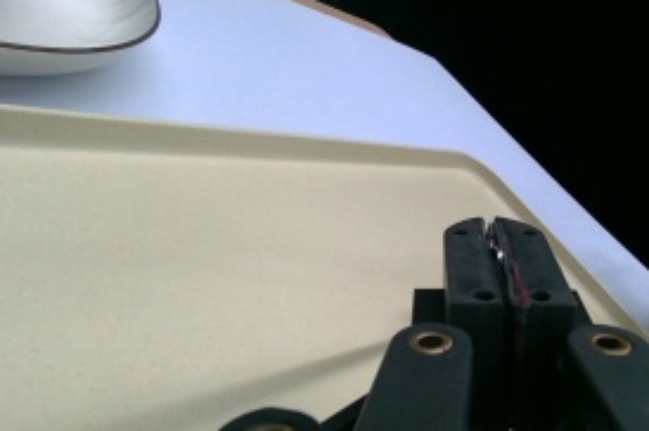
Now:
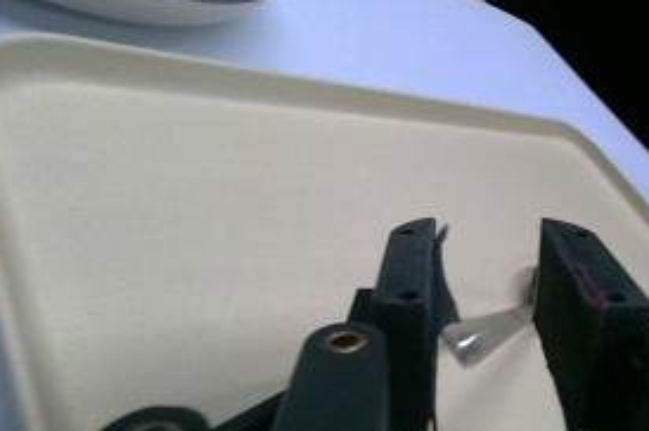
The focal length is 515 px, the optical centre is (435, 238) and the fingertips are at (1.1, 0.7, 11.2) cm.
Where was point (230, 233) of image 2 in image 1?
[89, 295]
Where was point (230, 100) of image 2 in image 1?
[94, 152]
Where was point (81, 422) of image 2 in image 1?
out of view
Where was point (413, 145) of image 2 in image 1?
[303, 186]
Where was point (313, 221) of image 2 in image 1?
[189, 274]
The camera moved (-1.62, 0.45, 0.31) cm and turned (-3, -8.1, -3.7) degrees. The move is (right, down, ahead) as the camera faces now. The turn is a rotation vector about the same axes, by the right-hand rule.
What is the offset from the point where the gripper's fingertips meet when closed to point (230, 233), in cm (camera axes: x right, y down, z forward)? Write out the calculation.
Match in image 1: (89, 295)
Lens distortion: small
Without the rotation = (89, 295) rotated by (3, 8.1, 3.7) degrees = (185, 246)
Parallax in x = 185 − 230 = -45 px
Pixels from centre = 185 − 435 = -250 px
Depth = (focal length × move right − pixels from centre × move ahead) / parallax = (515 × (-1.62) − (-250) × 0.31) / (-45) = (-834.3 − (-77.5)) / (-45) = -756.8 / (-45) = 16.8 cm
Right of the camera = (x − centre x) × depth / focal length = (230 − 435) × 16.8 / 515 = -6.7 cm
Down from the camera = (y − centre y) × depth / focal length = (233 − 238) × 16.8 / 515 = -0.2 cm
From the fingertips = (right, down, depth) − fingertips = (-6.7, -0.2, 16.8) − (1.1, 0.7, 11.2) = (-7.8, -0.9, 5.6) cm
Is that point where the fingertips would close? no
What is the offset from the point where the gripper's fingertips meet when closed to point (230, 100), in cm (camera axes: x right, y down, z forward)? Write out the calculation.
Match in image 1: (94, 152)
Lens distortion: small
Without the rotation = (94, 152) rotated by (3, 8.1, 3.7) degrees = (194, 113)
Parallax in x = 194 − 230 = -36 px
Pixels from centre = 194 − 435 = -241 px
Depth = (focal length × move right − pixels from centre × move ahead) / parallax = (515 × (-1.62) − (-241) × 0.31) / (-36) = (-834.3 − (-74.71)) / (-36) = -759.59 / (-36) = 21.1 cm
Right of the camera = (x − centre x) × depth / focal length = (230 − 435) × 21.1 / 515 = -8.4 cm
Down from the camera = (y − centre y) × depth / focal length = (100 − 238) × 21.1 / 515 = -5.7 cm
From the fingertips = (right, down, depth) − fingertips = (-8.4, -5.7, 21.1) − (1.1, 0.7, 11.2) = (-9.5, -6.4, 9.9) cm
Is that point where the fingertips would close? no
